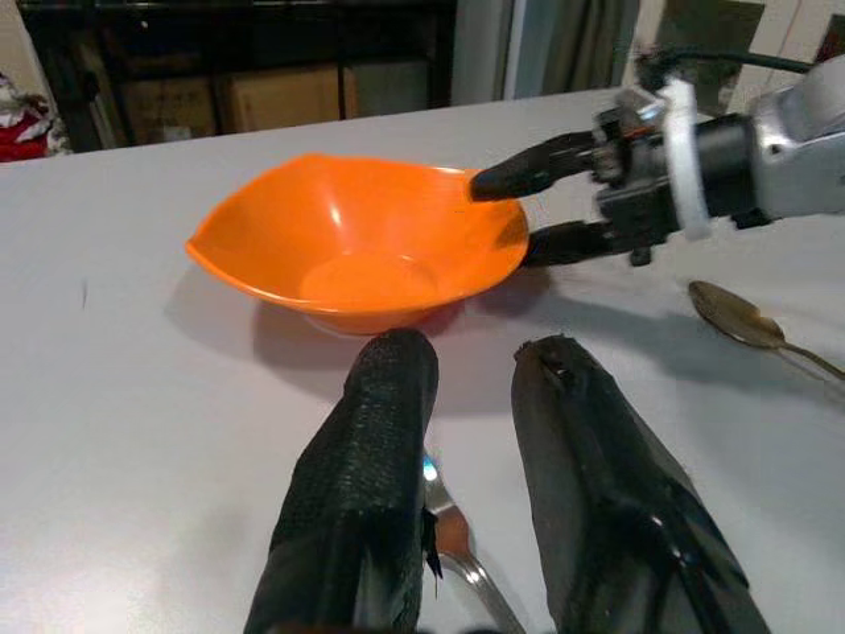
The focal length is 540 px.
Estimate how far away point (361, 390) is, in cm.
7.3
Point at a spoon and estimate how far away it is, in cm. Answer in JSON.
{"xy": [734, 316], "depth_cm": 33.3}
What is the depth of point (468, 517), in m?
0.215
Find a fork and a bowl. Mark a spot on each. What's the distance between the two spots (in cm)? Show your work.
Fork: pixel (453, 527), depth ≈ 20.8 cm
Bowl: pixel (362, 245), depth ≈ 37.0 cm
Gap in the image plane ≈ 14.3 cm
Depth gap = 37.0 − 20.8 = 16.2 cm
Distance = √(gap in the image plane² + depth gap²) = √(14.3² + 16.2²) = 21.6 cm
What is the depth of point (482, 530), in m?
0.210
